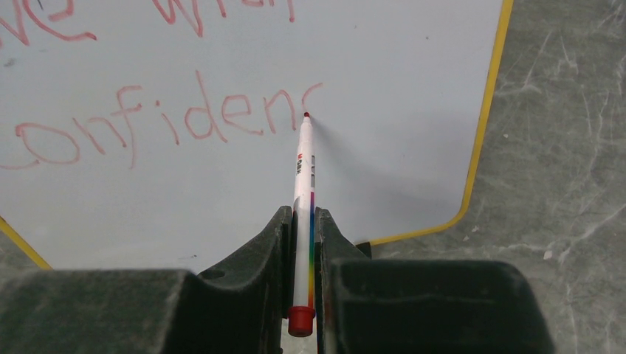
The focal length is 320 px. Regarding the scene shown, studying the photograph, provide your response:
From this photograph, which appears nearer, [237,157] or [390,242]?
[237,157]

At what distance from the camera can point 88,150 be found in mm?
198

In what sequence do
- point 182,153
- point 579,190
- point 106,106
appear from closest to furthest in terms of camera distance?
point 106,106 < point 182,153 < point 579,190

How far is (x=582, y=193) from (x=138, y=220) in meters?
0.437

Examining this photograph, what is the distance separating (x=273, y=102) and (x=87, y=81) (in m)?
0.102

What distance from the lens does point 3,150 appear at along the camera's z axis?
190mm

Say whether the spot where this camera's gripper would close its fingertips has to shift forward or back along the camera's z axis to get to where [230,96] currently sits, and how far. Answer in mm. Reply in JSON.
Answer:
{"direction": "forward", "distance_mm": 43}

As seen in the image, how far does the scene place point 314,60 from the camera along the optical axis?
18.7 cm

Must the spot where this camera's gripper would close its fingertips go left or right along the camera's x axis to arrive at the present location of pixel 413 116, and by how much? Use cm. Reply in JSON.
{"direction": "right", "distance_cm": 7.1}

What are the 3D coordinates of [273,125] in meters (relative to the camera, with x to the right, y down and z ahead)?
(-0.029, -0.033, 0.207)

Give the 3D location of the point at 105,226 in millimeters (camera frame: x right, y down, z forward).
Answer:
(-157, 37, 234)

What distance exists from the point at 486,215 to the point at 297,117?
0.242 metres

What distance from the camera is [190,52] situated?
0.174 meters

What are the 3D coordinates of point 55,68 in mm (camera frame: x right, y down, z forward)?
(-140, -57, 168)

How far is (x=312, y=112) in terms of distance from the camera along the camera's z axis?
0.676 ft

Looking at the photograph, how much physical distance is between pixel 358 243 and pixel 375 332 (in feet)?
0.852

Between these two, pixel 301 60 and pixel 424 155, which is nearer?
pixel 301 60

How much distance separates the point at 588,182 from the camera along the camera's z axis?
1.149 ft

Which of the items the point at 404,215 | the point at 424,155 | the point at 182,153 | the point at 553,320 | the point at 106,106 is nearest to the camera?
the point at 106,106

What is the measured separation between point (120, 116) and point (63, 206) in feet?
0.282

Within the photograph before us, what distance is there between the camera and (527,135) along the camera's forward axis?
36.2 cm

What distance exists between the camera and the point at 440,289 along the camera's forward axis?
34mm

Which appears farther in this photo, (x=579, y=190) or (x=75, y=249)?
(x=579, y=190)

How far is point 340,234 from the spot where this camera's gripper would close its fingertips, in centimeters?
4.2

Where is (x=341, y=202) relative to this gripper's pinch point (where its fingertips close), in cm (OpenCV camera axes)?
(2.4, 0.3, 10.5)

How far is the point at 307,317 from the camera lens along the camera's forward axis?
0.104 m

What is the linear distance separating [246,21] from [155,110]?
75 mm
